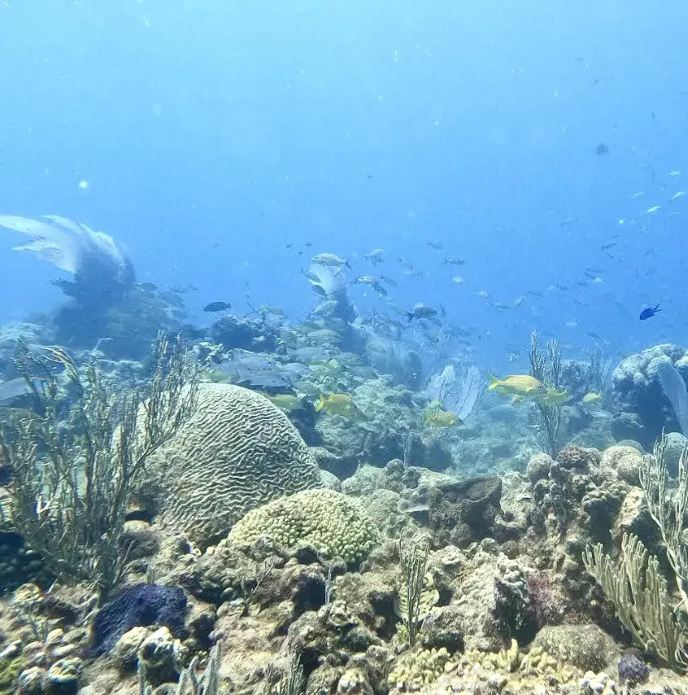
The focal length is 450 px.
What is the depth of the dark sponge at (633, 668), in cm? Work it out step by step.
Endpoints: (617, 669), (648, 669)
Real size ≈ 17.9 cm
Size in pixels = 648 - 617 = 31 px
Distance from the camera = focal length × real size / size in pixels = 450 × 17.9 / 31 = 259.8 cm
